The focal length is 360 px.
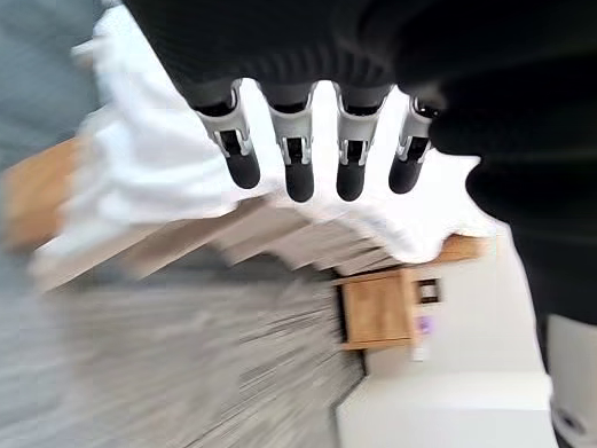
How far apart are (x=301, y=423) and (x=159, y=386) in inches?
27.45

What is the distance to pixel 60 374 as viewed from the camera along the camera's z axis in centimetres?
60.0

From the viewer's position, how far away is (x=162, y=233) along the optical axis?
50.1cm

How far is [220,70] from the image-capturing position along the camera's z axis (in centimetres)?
8.2

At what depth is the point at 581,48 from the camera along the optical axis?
0.047 m

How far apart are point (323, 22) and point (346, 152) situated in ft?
0.303

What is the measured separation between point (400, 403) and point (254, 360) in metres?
0.751

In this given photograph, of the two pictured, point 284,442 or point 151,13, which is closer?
point 151,13

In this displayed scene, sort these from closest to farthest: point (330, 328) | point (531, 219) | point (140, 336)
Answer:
1. point (531, 219)
2. point (140, 336)
3. point (330, 328)

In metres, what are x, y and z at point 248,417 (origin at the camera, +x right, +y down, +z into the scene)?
(-0.146, 0.560, 1.001)

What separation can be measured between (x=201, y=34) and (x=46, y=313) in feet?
2.249

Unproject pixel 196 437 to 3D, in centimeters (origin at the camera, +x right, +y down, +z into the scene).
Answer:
(-24.0, 50.2, 82.0)

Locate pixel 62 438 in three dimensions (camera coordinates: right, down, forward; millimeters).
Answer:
(-382, 348, 577)

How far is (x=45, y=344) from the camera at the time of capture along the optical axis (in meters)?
0.591

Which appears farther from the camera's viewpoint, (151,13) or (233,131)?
(233,131)

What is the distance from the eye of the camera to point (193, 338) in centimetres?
87.9

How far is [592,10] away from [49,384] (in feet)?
2.456

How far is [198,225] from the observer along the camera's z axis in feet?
1.581

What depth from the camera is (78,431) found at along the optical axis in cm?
60.1

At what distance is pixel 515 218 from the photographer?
6.8 cm

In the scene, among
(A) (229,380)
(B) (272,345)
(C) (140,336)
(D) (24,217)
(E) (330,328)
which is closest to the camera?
(D) (24,217)

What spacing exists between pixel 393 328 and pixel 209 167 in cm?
145.6

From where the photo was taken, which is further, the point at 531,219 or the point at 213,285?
the point at 213,285
